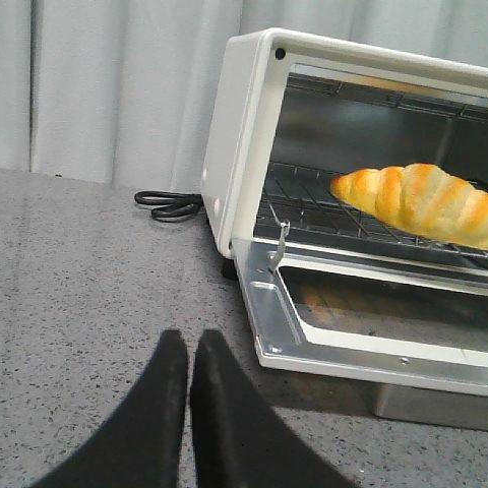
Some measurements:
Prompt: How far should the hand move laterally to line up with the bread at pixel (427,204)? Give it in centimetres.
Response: right 17.8

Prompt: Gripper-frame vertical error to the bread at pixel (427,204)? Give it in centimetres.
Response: down 4.7

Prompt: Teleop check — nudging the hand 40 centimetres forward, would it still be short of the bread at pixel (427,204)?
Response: nope

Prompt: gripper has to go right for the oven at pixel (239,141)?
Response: yep

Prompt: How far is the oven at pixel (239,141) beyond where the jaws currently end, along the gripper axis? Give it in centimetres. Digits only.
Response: 28.7

